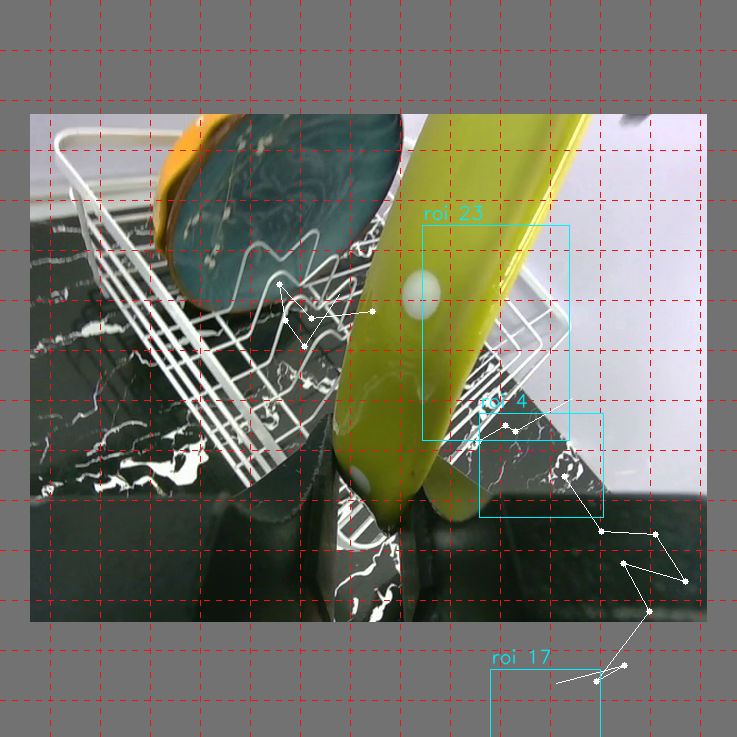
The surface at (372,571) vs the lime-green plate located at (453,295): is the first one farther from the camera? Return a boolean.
True
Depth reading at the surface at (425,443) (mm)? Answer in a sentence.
The surface at (425,443) appears at a camera distance of 83mm.
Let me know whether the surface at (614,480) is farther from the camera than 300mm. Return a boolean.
True
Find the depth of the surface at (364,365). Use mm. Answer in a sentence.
The surface at (364,365) lies at roughly 86mm from the camera.
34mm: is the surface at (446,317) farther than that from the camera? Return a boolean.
True
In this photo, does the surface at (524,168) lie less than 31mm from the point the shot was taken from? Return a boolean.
False
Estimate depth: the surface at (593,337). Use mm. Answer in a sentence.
The estimated depth of the surface at (593,337) from the camera is 490mm.
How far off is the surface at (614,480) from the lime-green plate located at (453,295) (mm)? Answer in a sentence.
As the crow flies, the lime-green plate located at (453,295) to the surface at (614,480) is 592mm.
